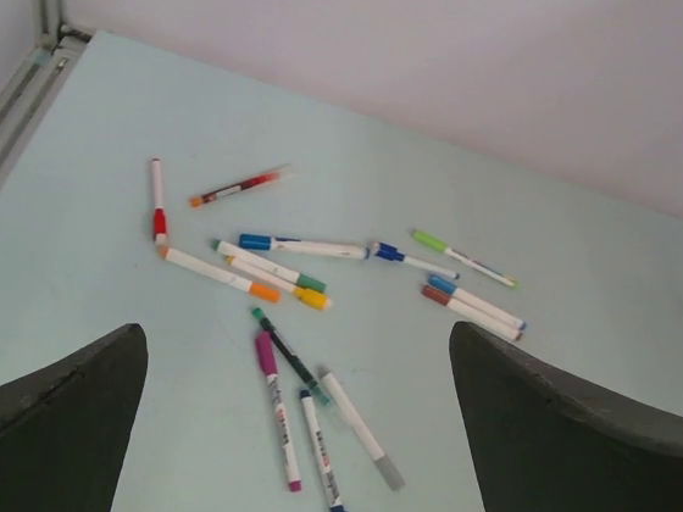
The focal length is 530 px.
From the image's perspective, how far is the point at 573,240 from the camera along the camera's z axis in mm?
747

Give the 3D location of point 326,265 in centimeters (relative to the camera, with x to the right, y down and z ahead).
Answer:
(-1.8, 1.0, 56.5)

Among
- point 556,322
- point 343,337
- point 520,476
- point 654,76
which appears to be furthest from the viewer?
point 654,76

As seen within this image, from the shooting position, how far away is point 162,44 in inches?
26.57

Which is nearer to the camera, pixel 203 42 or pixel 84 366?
pixel 84 366

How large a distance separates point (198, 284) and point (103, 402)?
1.291ft

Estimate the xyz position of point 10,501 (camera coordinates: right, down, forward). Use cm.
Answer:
(-5.1, 3.8, 7.6)

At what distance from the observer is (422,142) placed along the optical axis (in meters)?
0.753

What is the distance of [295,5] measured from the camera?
0.636 meters

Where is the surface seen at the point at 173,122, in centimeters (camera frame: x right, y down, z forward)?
(-19.7, -15.6, 60.4)

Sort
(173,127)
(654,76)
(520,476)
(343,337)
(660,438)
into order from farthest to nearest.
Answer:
(654,76), (173,127), (343,337), (520,476), (660,438)

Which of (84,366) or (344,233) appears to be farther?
(344,233)

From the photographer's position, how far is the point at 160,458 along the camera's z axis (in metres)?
0.396

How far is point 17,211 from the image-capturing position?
0.469m

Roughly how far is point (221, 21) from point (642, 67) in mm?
535

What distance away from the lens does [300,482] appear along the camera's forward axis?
0.421 meters

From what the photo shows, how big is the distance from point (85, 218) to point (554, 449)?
0.496 metres

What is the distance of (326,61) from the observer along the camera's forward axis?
2.269 feet

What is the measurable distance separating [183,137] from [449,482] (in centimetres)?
45.9

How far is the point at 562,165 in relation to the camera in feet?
2.681

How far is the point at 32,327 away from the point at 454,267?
1.471ft

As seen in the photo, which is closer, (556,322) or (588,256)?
(556,322)

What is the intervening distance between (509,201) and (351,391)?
15.52 inches
